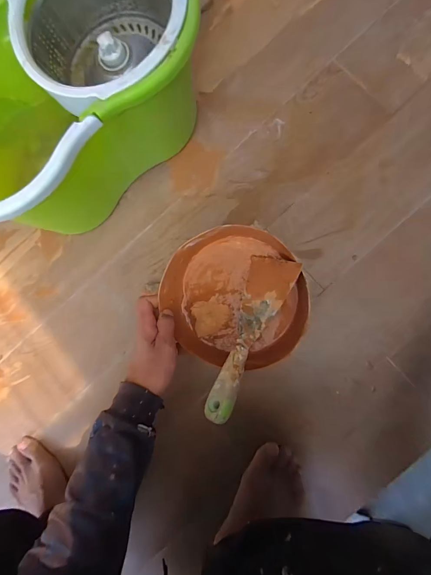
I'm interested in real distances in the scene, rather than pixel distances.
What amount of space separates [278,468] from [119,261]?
45.6 cm

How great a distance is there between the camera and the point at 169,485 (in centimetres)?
52.5

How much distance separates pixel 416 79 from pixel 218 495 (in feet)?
2.605

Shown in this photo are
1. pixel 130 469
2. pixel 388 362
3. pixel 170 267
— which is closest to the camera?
pixel 130 469

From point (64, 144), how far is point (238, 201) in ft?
1.019

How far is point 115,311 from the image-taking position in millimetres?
585

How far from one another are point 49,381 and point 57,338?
0.082 metres

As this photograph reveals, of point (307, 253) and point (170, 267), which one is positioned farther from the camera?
point (307, 253)

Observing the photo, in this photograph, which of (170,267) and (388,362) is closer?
(170,267)

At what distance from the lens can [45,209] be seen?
1.956ft

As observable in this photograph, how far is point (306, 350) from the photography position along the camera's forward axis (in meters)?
0.558

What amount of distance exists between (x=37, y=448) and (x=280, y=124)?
2.429 ft

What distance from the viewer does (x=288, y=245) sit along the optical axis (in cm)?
56.5

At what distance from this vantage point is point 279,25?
0.584m

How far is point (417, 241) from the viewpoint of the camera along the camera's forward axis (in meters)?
0.541

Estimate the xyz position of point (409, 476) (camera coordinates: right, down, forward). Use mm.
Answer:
(383, 373, 649)

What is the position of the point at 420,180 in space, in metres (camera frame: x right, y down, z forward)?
(0.348, -0.183, 0.541)

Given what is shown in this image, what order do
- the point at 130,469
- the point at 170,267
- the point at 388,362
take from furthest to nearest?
the point at 388,362 > the point at 170,267 > the point at 130,469

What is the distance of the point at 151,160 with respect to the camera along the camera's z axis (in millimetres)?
578

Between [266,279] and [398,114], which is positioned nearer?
[266,279]

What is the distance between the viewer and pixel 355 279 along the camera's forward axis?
0.554 meters

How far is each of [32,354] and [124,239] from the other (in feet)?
0.928

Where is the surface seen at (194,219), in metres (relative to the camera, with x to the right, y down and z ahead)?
(-0.040, -0.128, 0.575)
